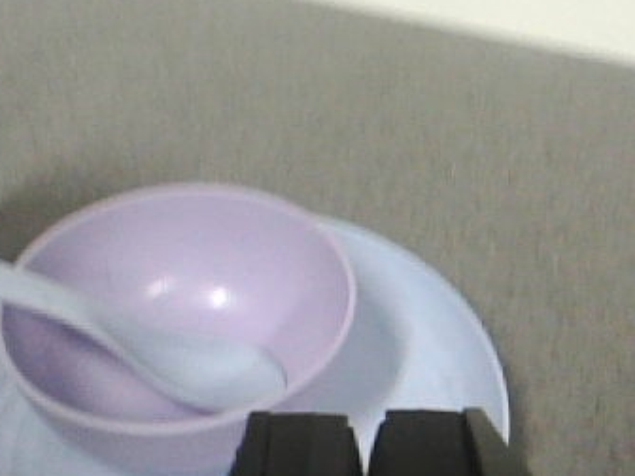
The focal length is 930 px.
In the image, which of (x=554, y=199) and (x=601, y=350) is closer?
(x=601, y=350)

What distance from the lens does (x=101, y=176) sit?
520 millimetres

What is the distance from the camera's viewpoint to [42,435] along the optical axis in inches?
14.71

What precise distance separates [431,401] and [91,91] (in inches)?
12.53

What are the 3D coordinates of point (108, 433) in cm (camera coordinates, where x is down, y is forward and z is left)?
(6.3, 30.9, 6.7)

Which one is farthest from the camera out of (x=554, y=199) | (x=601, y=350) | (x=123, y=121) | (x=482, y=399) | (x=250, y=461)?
(x=123, y=121)

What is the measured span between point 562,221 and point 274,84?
210 mm

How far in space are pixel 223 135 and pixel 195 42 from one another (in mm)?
117

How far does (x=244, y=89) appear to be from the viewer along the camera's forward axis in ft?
1.952

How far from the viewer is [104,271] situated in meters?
0.404

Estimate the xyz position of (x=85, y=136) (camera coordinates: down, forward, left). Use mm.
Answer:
(-59, 549, 133)

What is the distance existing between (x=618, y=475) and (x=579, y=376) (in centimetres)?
5.2

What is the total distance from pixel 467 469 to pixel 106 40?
57.9cm

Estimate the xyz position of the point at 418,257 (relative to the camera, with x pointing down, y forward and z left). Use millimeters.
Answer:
(10, 470, -51)

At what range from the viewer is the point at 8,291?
1.150 ft

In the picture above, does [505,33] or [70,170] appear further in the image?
[505,33]

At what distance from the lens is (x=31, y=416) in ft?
1.246

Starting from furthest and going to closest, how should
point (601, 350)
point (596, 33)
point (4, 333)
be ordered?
point (596, 33) → point (601, 350) → point (4, 333)

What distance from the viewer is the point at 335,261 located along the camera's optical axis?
1.237 feet

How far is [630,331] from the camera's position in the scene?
0.432m

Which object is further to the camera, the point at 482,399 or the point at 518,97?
the point at 518,97

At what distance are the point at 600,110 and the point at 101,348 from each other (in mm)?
353

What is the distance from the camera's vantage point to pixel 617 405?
0.397m
